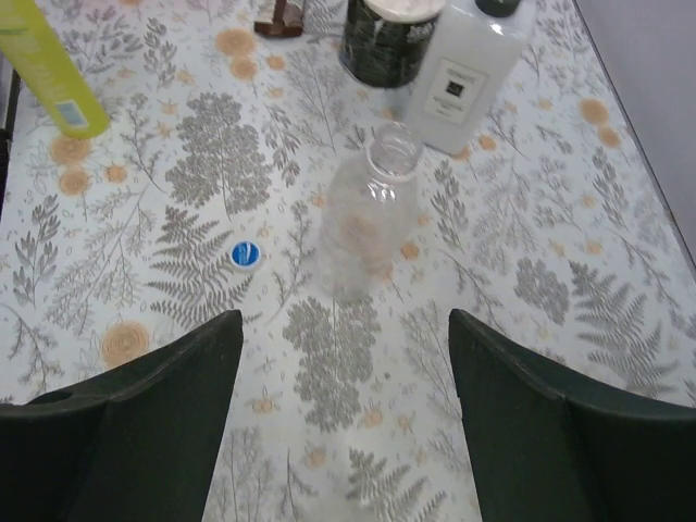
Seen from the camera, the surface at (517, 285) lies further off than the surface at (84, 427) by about 376 mm.
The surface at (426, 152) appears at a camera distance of 481 mm.
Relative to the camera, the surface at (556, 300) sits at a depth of 437 mm.
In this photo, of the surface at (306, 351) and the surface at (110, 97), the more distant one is the surface at (110, 97).
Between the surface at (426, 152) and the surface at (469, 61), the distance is 125 mm.
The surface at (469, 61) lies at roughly 368 mm from the camera.
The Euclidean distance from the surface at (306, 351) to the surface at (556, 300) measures 260 mm.
